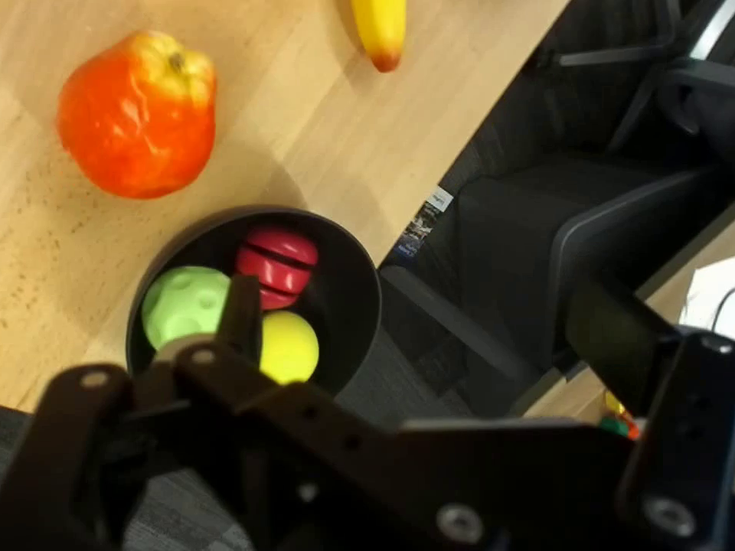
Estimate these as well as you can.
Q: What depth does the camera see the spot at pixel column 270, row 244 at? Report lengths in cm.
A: 38.2 cm.
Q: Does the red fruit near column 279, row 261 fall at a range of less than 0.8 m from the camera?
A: Yes.
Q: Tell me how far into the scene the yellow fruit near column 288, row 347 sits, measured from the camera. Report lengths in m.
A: 0.398 m.
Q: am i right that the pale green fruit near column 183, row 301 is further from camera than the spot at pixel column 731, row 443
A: Yes.
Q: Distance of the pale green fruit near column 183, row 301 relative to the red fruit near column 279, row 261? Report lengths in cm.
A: 6.9 cm.
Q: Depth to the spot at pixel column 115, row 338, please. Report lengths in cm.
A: 38.1 cm.
